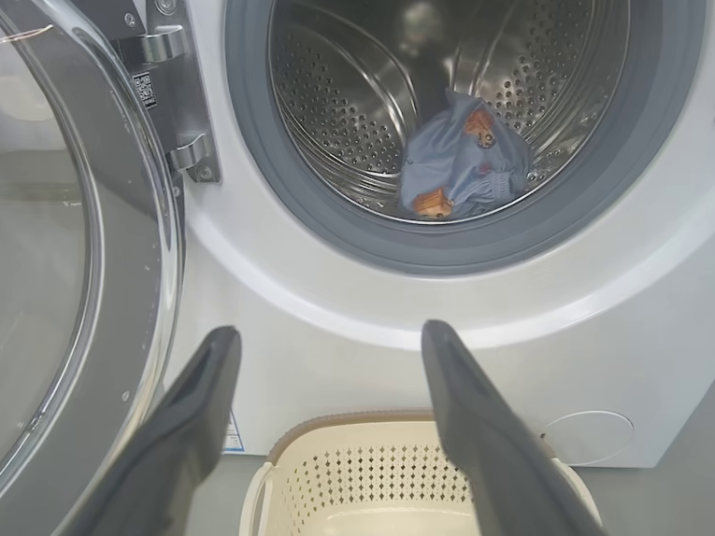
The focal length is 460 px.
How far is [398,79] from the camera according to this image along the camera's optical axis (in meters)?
0.68

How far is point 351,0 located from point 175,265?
20.97 inches

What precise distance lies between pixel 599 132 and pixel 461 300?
0.19 metres

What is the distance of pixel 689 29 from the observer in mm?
309

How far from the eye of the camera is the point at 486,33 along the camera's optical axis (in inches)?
25.07

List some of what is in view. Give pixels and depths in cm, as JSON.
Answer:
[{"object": "clothes", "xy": [460, 167], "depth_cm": 49.7}, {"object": "washing machine door", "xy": [120, 171], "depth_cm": 22.4}, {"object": "drum", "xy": [345, 97], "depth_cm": 71.7}, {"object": "basket", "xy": [363, 480], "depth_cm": 54.0}]

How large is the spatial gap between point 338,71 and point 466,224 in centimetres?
37.1

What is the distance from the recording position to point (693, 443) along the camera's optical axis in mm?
622

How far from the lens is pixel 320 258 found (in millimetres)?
436

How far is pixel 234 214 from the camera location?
16.16 inches

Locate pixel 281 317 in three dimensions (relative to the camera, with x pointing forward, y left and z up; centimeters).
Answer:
(45.0, 7.5, -4.9)

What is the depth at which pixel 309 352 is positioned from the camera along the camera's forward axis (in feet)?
1.56

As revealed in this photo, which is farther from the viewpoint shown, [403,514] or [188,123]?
[403,514]

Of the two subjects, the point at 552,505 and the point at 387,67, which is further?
the point at 387,67

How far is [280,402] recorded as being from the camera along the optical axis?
521 millimetres

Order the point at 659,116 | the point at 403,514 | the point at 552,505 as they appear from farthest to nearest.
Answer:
the point at 403,514, the point at 659,116, the point at 552,505

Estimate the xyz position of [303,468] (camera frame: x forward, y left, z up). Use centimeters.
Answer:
(50.5, 6.0, -21.8)

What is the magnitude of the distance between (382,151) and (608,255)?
0.43 m
